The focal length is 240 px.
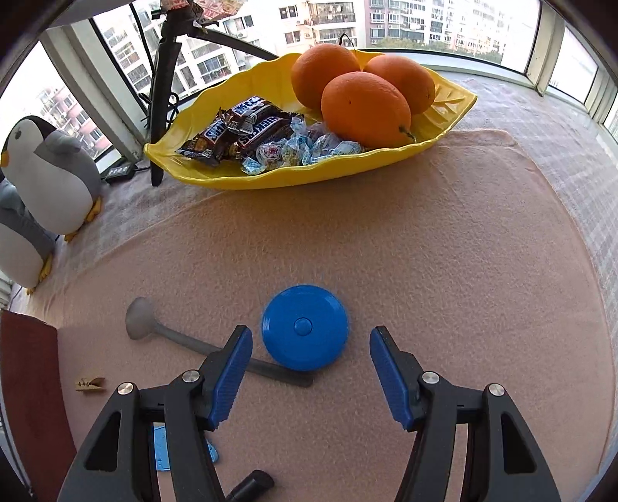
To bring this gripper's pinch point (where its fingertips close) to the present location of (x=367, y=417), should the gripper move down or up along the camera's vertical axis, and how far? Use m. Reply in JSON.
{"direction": "down", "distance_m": 0.050}

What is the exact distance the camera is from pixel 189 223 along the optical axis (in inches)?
7.27

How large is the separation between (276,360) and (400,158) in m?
0.15

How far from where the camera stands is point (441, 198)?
162 mm

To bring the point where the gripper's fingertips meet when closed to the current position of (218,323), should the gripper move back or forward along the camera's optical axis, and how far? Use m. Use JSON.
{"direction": "forward", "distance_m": 0.020}

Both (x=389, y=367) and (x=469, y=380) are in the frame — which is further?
(x=469, y=380)

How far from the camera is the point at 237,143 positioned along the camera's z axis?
7.07 inches

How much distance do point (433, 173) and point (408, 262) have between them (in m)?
0.09

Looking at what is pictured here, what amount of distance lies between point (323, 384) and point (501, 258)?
0.515 ft

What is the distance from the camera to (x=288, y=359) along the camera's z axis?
123mm

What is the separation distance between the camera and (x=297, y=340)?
12.7 cm

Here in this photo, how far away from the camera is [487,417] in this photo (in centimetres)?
4.9

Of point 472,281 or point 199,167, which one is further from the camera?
point 199,167

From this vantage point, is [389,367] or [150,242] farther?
[150,242]

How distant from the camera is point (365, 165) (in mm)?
133

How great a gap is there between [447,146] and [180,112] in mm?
268

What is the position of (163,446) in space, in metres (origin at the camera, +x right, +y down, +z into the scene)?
(-0.109, 0.133, 0.114)

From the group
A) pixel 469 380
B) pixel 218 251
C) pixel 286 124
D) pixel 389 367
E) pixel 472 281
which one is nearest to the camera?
pixel 389 367

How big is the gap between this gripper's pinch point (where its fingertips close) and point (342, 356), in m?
0.02

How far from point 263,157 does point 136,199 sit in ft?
0.56

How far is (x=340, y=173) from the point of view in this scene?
13.6 centimetres

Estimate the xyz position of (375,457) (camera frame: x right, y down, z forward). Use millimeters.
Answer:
(39, 113, 105)

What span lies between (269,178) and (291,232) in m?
0.05

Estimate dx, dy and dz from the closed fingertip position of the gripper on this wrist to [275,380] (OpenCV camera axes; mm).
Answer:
(-22, 31, 2)

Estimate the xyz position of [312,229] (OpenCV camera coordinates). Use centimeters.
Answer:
(0.2, -2.7, 16.5)

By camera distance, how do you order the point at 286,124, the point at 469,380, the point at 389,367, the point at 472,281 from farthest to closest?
the point at 286,124, the point at 472,281, the point at 469,380, the point at 389,367

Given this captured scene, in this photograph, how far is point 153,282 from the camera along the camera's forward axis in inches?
6.64
